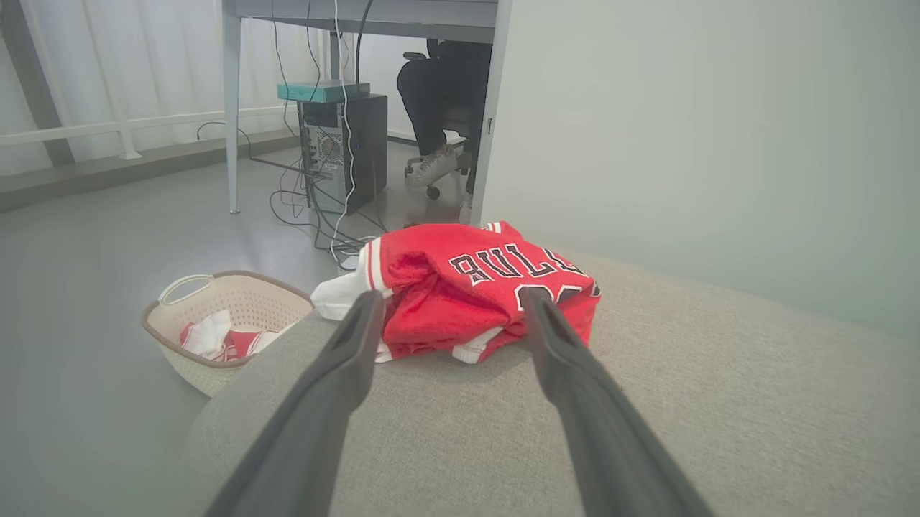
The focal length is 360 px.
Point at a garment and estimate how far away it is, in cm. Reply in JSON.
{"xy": [451, 270], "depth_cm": 28.3}
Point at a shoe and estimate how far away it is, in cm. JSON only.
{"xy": [439, 164], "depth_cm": 180.6}
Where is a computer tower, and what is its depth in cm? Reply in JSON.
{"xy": [324, 128], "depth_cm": 141.0}
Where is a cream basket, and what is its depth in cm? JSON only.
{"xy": [267, 306], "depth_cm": 83.2}
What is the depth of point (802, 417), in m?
0.285
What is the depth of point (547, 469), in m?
0.245
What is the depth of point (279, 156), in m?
2.418
